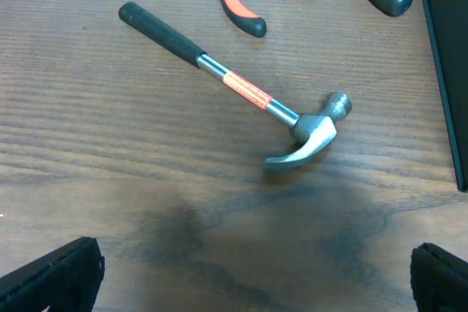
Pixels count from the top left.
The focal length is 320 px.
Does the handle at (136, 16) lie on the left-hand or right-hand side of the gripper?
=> Left
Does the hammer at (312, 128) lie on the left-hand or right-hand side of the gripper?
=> Right
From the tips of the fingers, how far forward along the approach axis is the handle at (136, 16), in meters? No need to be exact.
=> 0.18 m
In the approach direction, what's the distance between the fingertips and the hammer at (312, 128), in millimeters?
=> 98 mm
